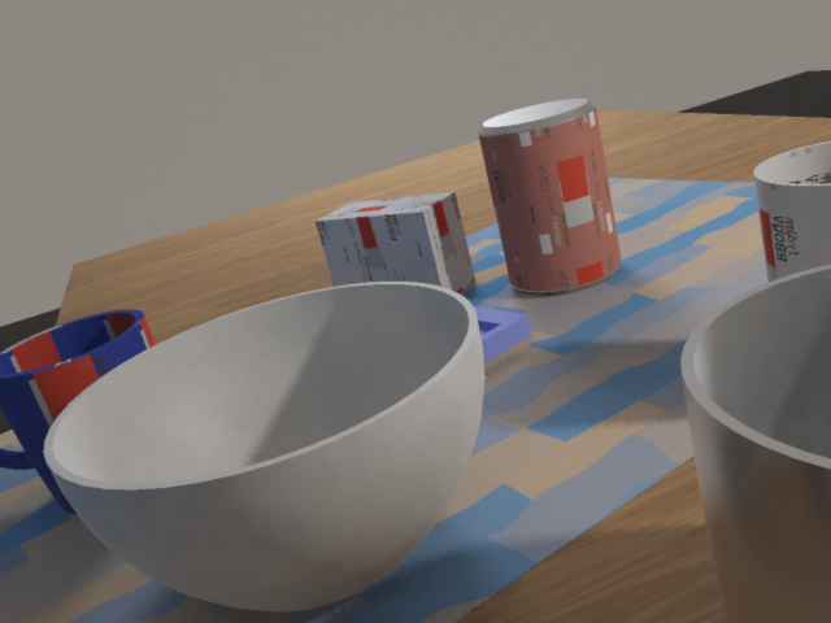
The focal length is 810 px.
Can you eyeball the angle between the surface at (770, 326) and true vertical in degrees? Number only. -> 0
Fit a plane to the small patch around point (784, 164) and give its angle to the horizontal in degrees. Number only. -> 89
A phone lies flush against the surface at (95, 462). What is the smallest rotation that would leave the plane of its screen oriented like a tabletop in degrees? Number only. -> 76
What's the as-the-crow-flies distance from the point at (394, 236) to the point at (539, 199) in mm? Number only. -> 108
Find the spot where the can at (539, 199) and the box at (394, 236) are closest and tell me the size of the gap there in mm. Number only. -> 31
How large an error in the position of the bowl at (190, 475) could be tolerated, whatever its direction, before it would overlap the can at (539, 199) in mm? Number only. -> 164
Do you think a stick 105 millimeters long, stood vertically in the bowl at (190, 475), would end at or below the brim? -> No
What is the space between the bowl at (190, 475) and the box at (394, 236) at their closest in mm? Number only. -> 168
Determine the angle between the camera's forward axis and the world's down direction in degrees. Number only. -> 71
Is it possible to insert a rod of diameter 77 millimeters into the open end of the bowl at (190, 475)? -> Yes
